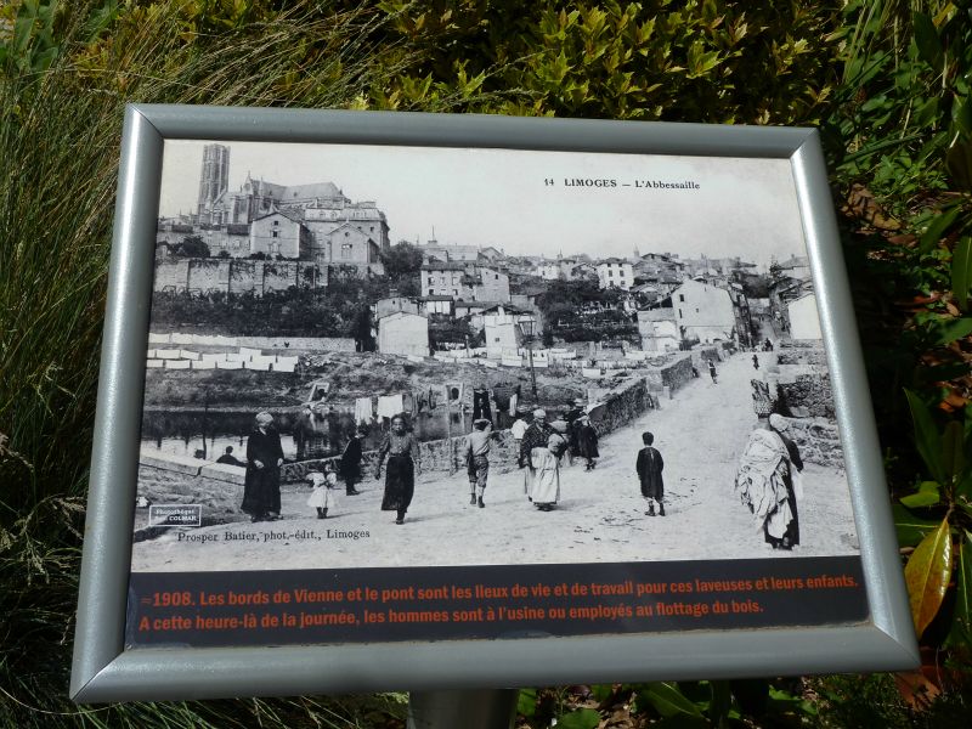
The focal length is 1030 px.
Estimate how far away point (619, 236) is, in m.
0.87
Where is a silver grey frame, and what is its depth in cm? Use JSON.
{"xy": [459, 657], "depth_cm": 75.2}
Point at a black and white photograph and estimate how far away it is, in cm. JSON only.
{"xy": [484, 365], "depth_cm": 82.3}
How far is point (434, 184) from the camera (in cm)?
86.4
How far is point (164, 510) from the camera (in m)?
0.77
